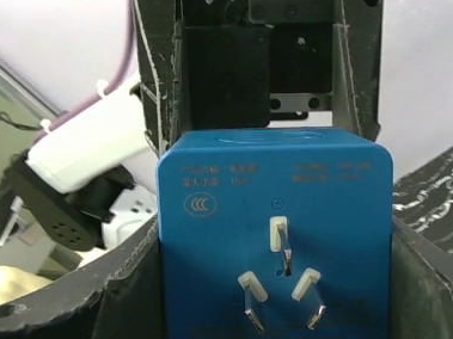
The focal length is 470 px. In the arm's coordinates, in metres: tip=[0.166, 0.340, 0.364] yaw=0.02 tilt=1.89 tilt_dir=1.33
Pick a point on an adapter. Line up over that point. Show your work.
Adapter: pixel (276, 214)
Where the gripper would land: (280, 223)
Gap right in the picture: about 0.012 m
Gap up in the picture: about -0.026 m
Picture right, in the arm's axes = (cos(yaw), sin(yaw)) = (cos(0.02), sin(0.02)) = (1.000, 0.020)
Picture up, in the arm's axes = (-sin(yaw), cos(yaw)) = (-0.020, 1.000)
Move = gap right * picture right + gap up * picture up = 0.012 * (1.000, 0.020) + (-0.026) * (-0.020, 1.000) = (0.013, -0.026) m
Target = tip + move = (0.166, 0.340) + (0.013, -0.026) = (0.179, 0.314) m
Length of the move = sqrt(0.013^2 + (-0.026)^2) = 0.029 m
Lined up before moving (within 0.02 m)? 0.029 >= 0.02, so no
